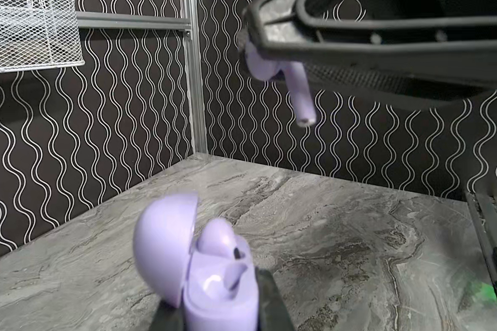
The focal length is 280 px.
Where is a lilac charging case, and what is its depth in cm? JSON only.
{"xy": [200, 275], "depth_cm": 6.8}
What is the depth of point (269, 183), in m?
0.71
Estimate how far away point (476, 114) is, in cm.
57.1
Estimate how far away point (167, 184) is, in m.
0.75
